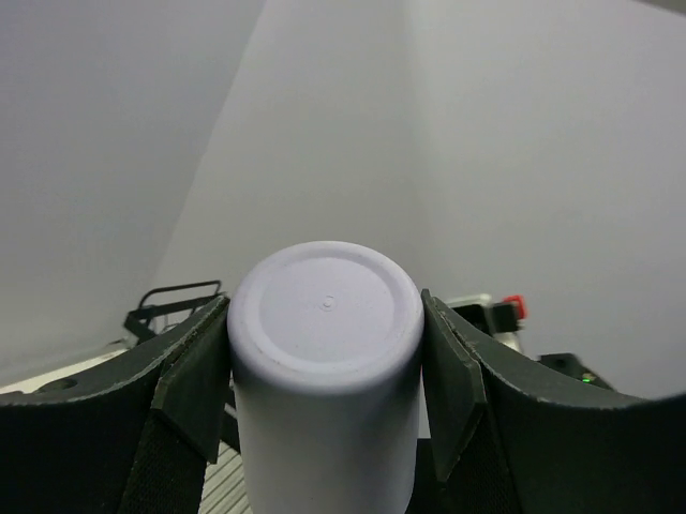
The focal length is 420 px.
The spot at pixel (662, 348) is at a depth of 24.5 inches.
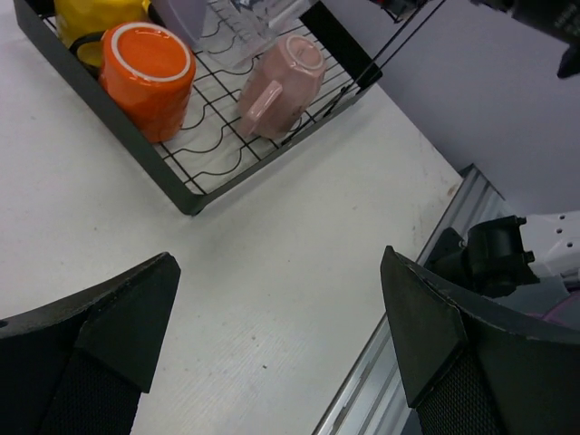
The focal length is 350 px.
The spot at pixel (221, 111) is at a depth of 18.4 inches.
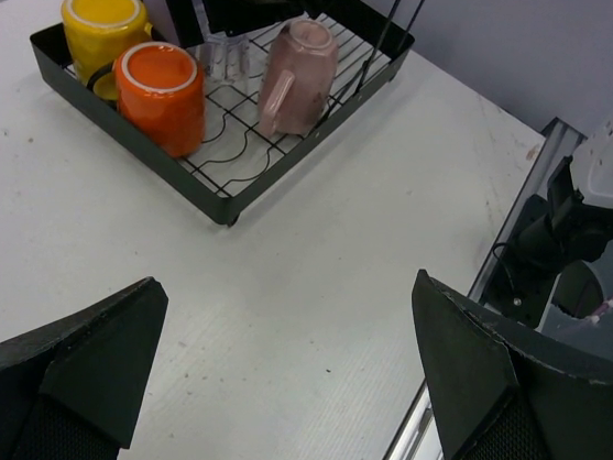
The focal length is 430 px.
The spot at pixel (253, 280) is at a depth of 17.6 inches.
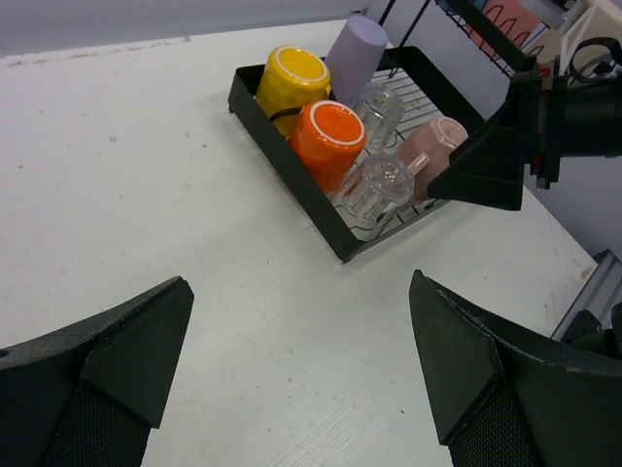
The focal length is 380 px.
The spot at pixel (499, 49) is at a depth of 16.3 inches.
